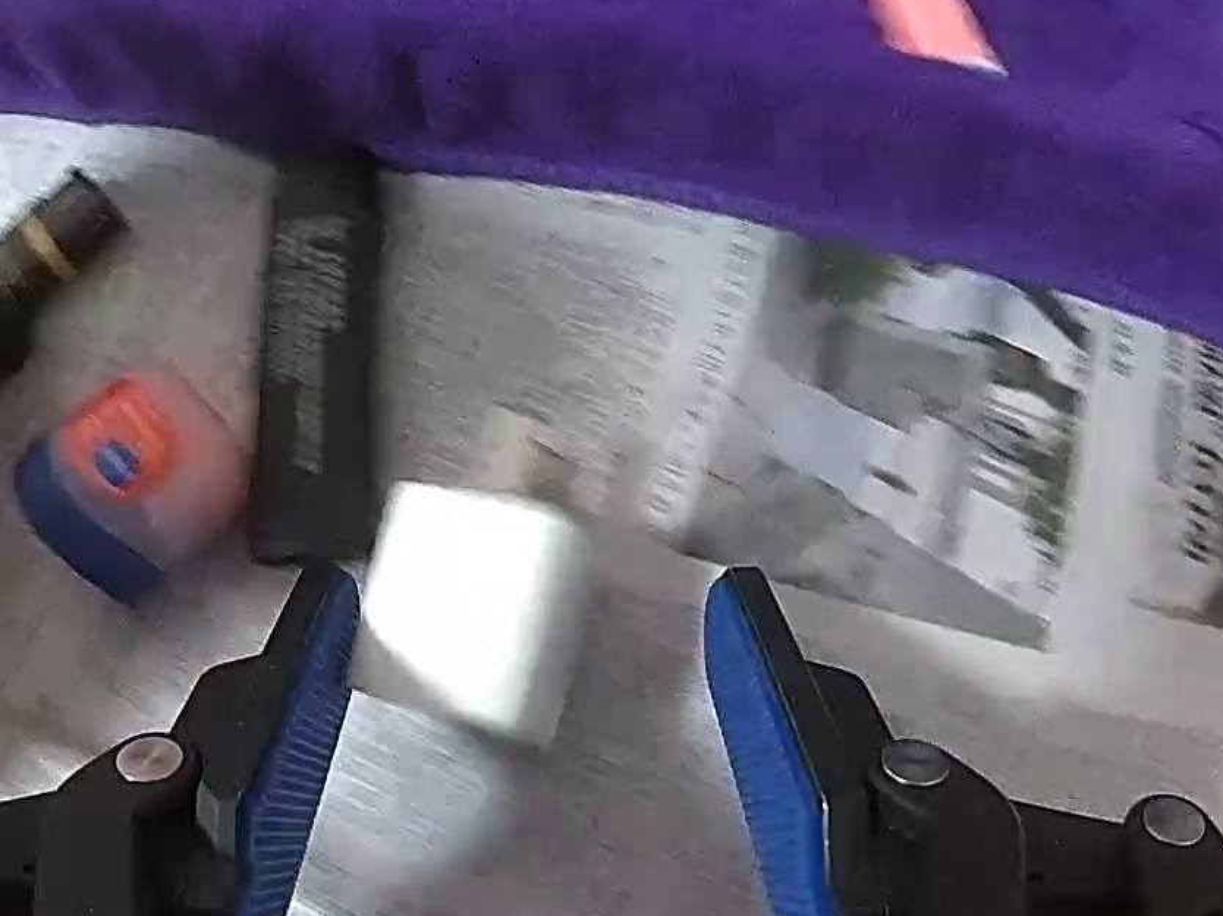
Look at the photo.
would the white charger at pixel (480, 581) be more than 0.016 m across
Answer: Yes
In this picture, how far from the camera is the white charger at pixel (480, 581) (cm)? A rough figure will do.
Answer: I'd estimate 11 cm.
